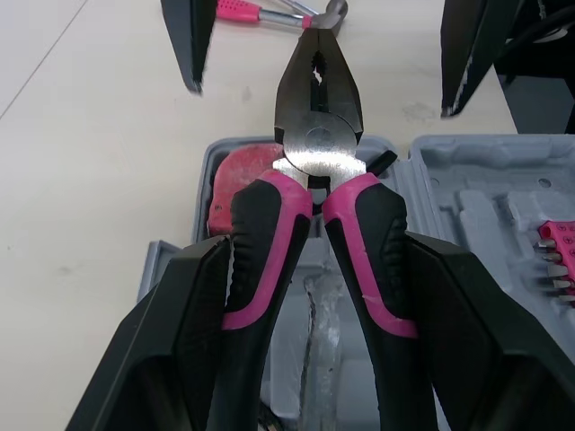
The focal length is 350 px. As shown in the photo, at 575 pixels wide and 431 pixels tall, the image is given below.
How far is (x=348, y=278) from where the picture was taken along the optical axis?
0.087 metres

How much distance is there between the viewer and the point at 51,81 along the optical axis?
295 millimetres

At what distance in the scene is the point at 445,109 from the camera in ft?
0.329

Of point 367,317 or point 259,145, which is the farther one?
point 259,145

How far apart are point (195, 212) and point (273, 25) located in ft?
0.688

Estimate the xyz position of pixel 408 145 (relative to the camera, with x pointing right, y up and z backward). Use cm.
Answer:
(8.3, 4.8, -23.5)

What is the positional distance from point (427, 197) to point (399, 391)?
14.4 cm

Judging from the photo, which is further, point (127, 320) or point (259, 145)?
point (259, 145)

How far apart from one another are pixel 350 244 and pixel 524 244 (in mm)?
149

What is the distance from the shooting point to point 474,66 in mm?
92

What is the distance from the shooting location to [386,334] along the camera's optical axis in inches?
3.12

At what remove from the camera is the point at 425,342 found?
0.077 metres

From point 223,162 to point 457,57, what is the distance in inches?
5.80

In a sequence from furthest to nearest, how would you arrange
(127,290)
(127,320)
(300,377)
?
(127,290) → (300,377) → (127,320)

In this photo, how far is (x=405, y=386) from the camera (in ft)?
0.253

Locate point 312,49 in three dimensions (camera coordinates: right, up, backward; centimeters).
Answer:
(1.0, 5.9, -12.5)

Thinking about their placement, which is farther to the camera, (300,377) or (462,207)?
(462,207)

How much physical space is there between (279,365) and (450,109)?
0.419ft

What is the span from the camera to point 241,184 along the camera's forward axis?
20.1 centimetres

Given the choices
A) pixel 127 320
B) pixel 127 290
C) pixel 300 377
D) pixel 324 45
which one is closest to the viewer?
pixel 127 320

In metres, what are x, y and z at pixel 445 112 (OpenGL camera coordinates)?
(0.046, 0.030, -0.100)

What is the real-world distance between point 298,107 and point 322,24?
236 mm

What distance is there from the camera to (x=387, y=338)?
7.9cm
